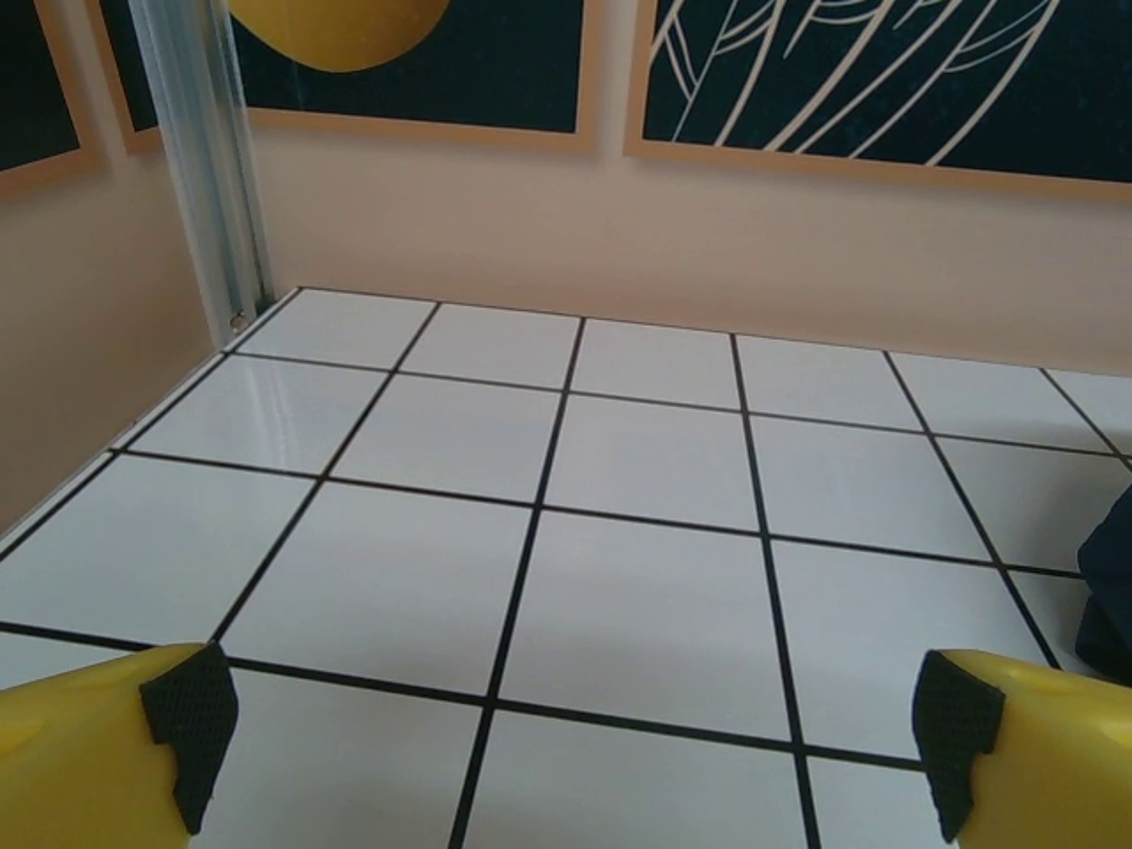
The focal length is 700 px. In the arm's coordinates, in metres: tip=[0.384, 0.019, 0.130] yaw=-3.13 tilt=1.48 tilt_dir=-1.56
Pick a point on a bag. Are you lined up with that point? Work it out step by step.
Bag: pixel (1115, 602)
Spot straight below the gripper: below the image
Gap right in the image ≈ 0.190 m
Gap up in the image ≈ 0.108 m
Image right, in the arm's axes = (cos(yaw), sin(yaw)) = (cos(-3.13), sin(-3.13)) = (-1.000, -0.012)
Image up, in the arm's axes = (-sin(yaw), cos(yaw)) = (0.012, -1.000)
Move = gap right · image right + gap up · image up = 0.190 · (-1.000, -0.012) + 0.108 · (0.012, -1.000) = (-0.189, -0.110) m
Goal = tip + move = (0.384, 0.019) + (-0.189, -0.110) = (0.195, -0.091) m
Length of the move = √((-0.189)² + (-0.110)²) = 0.219 m
Lined up (within 0.02 m)? 0.219 ≥ 0.02, so no
